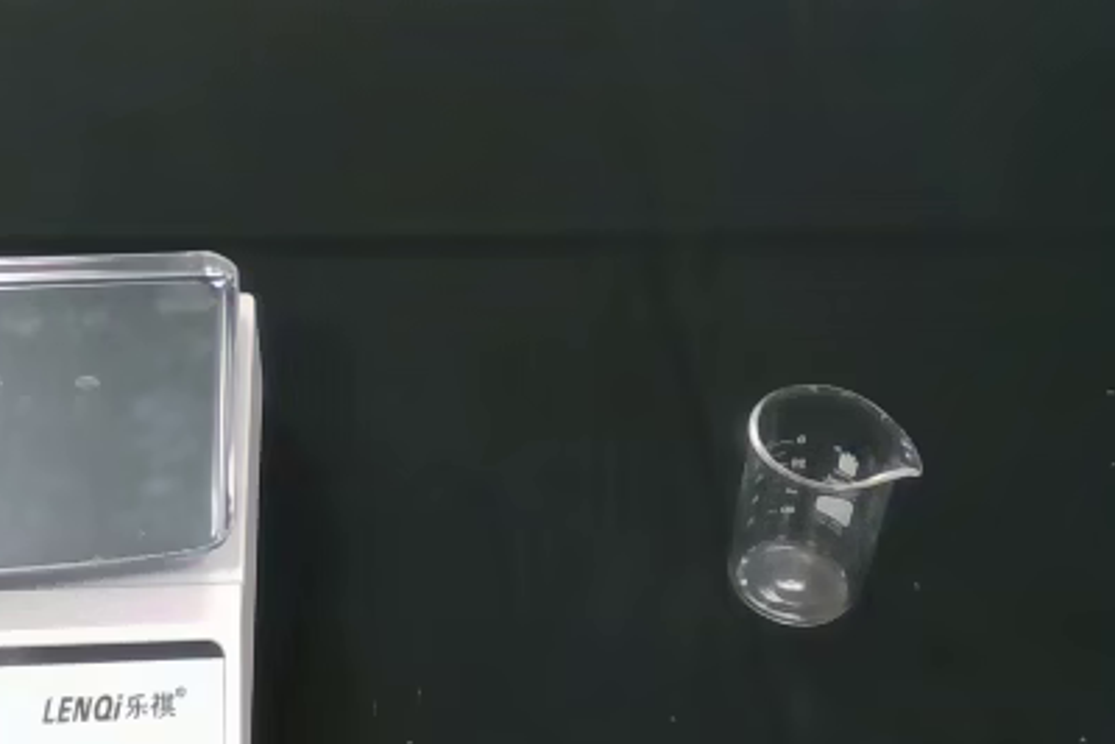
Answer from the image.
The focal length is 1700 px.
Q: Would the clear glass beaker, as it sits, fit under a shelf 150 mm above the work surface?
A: Yes
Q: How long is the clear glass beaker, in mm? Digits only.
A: 88
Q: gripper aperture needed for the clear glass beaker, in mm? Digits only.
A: 52
